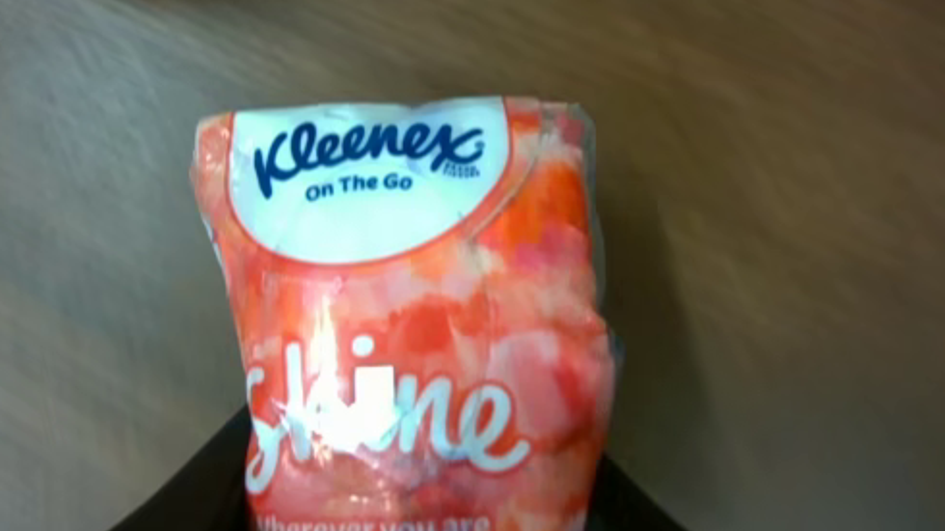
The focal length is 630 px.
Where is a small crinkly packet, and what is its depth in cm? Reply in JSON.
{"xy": [400, 217], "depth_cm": 7.0}
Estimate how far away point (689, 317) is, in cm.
10.4
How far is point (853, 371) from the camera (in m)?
0.100
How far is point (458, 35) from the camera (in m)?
0.114
